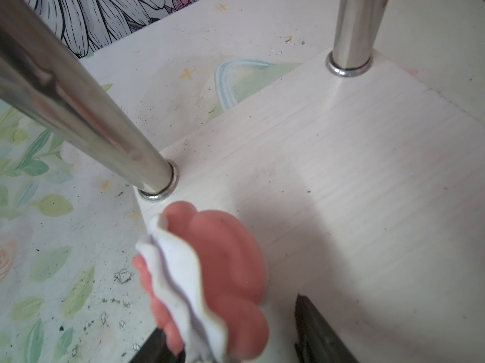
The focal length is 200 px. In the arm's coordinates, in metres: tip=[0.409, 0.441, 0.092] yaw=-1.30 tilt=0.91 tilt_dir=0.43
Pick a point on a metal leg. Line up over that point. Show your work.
Metal leg: at (349, 59)
Where the gripper would land: (239, 308)
Gap right in the image ≈ 0.077 m
Gap up in the image ≈ 0.142 m
Image right, in the arm's axes = (cos(yaw), sin(yaw)) = (cos(-1.30), sin(-1.30)) = (0.267, -0.964)
Image up, in the arm's axes = (-sin(yaw), cos(yaw)) = (0.964, 0.267)
Move = gap right · image right + gap up · image up = 0.077 · (0.267, -0.964) + 0.142 · (0.964, 0.267) = (0.157, -0.036) m
New position = tip + move = (0.409, 0.441) + (0.157, -0.036) = (0.566, 0.405) m
Length of the move = √(0.157² + (-0.036)²) = 0.161 m
Already lined up (within 0.02 m)? 0.161 ≥ 0.02, so no
